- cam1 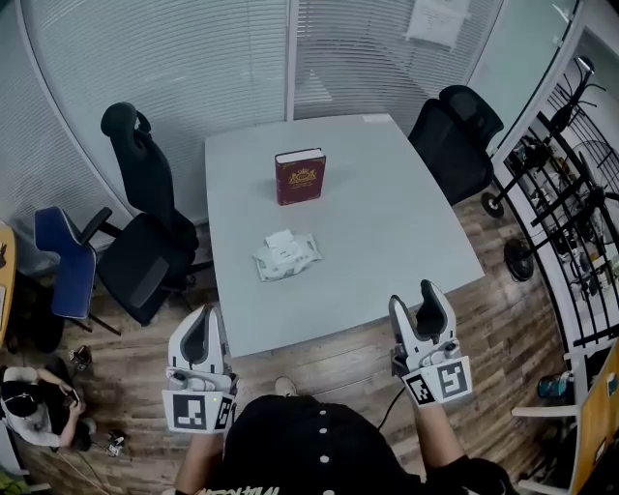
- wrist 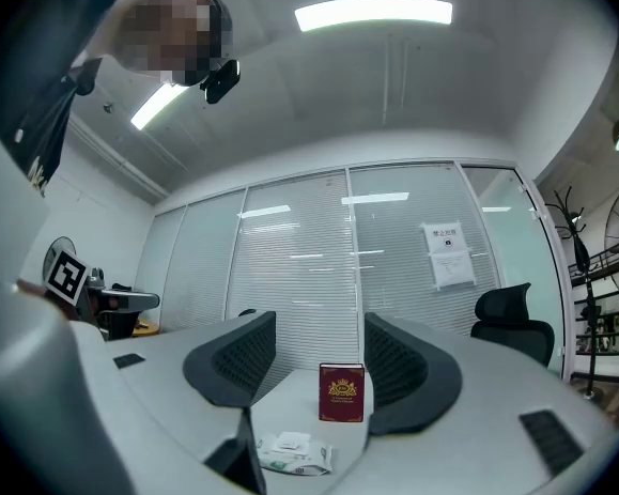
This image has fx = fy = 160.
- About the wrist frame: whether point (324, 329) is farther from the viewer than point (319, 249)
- no
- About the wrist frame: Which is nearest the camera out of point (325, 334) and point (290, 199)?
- point (325, 334)
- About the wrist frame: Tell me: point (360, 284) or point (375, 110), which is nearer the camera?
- point (360, 284)
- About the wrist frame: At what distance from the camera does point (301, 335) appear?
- 40.9 inches
